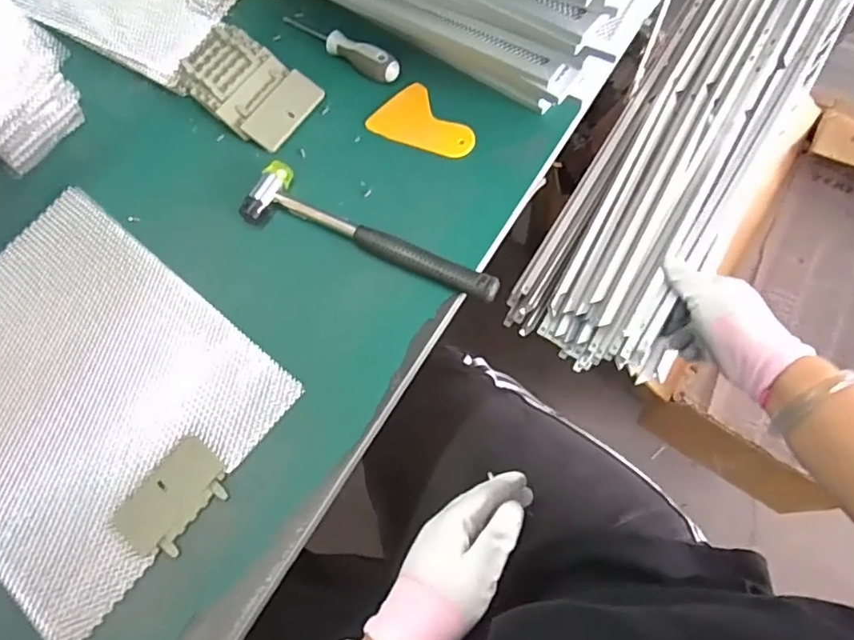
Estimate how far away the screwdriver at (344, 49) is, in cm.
59.3
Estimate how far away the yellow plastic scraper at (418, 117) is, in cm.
56.1
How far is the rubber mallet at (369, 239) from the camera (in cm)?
50.2
